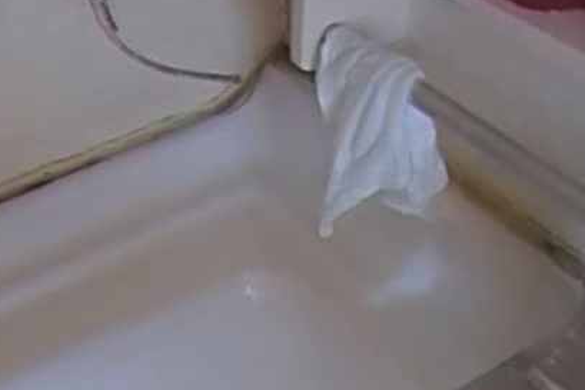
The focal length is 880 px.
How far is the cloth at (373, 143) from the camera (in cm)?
56.5
